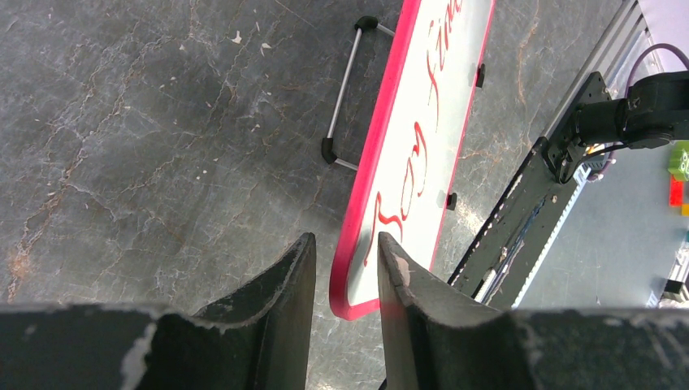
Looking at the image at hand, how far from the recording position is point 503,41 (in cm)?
46.6

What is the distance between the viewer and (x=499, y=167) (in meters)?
0.469

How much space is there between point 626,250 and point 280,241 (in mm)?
669

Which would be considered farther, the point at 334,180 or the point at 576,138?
the point at 576,138

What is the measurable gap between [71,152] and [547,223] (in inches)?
22.40

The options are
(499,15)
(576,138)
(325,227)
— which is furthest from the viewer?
(576,138)

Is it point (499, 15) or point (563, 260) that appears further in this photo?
point (563, 260)

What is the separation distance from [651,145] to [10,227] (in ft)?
2.217

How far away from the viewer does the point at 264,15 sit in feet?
1.020

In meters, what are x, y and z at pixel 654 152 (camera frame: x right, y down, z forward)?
(0.609, -0.088, 0.696)

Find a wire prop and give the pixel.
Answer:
(344, 81)

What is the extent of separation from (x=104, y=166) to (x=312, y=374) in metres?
0.260

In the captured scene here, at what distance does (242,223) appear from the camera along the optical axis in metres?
0.307

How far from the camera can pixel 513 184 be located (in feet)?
1.602

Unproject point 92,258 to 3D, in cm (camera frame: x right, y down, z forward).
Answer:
(-18.9, 4.6, 25.5)

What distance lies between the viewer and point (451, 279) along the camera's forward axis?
1.431ft

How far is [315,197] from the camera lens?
13.41 inches

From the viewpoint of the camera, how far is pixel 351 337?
1.202 feet
